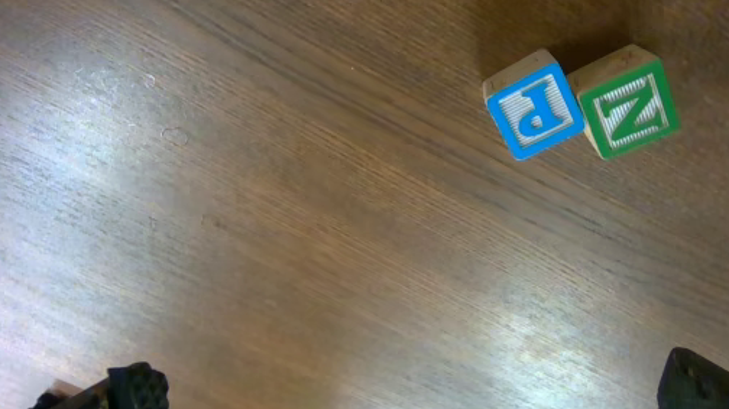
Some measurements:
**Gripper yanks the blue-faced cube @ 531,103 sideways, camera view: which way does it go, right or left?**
left

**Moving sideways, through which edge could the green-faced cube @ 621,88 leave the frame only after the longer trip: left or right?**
left

